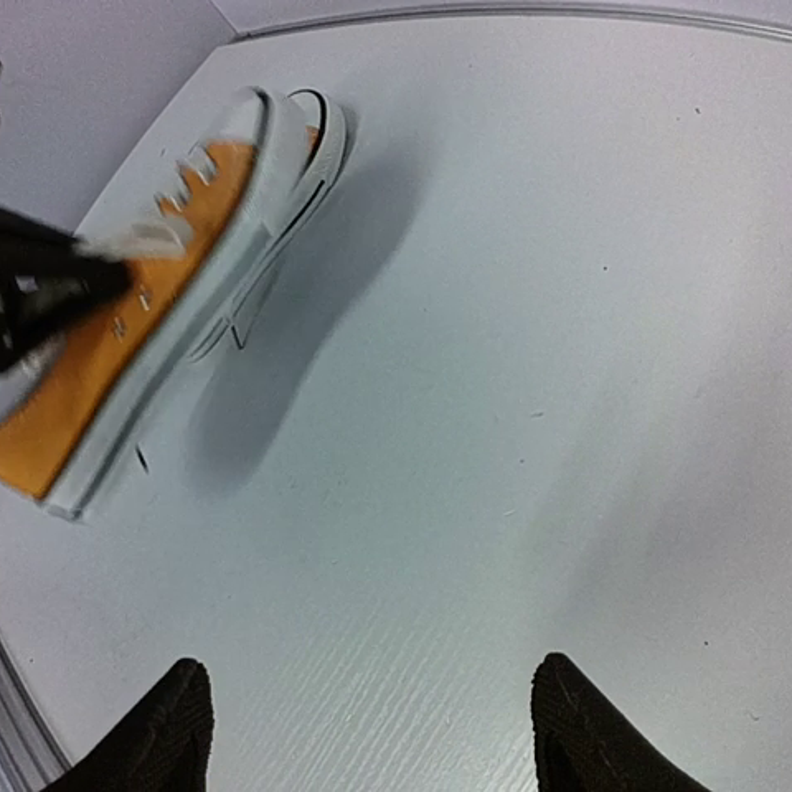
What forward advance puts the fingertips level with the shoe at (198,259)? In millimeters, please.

about 202 mm

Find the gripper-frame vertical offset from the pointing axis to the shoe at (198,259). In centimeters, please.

up: 3.1 cm

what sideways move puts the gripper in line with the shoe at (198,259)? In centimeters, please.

left: 8.6 cm

